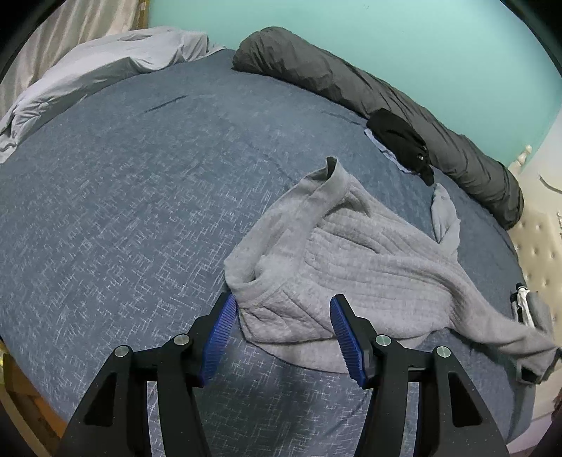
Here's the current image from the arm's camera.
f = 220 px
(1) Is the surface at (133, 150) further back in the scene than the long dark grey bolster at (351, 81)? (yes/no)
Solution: No
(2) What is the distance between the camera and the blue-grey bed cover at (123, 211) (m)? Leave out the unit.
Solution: 0.24
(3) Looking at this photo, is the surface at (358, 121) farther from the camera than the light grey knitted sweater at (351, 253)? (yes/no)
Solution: Yes
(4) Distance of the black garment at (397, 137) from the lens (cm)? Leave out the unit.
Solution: 64
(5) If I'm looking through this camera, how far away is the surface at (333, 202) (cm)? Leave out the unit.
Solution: 32
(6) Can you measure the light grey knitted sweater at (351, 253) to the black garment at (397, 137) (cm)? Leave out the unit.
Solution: 59
